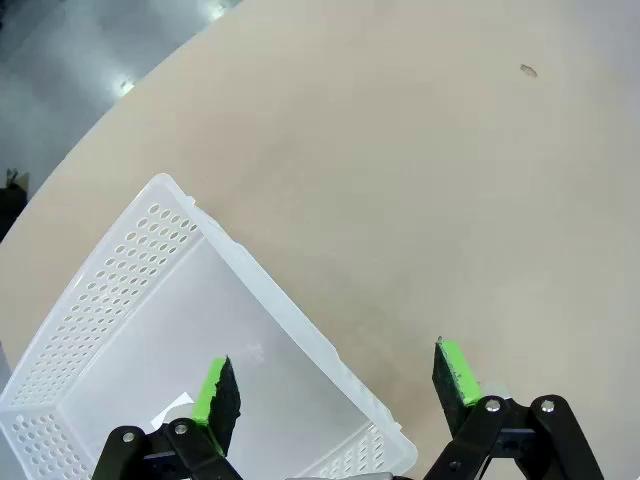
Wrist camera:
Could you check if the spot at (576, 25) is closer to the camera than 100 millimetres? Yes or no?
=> No
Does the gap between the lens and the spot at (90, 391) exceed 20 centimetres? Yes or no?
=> Yes
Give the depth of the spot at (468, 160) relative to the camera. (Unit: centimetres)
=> 24.3 centimetres from the camera.
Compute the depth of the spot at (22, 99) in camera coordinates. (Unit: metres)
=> Maybe 1.500 metres.
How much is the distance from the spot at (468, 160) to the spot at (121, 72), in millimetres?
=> Around 1684 millimetres.
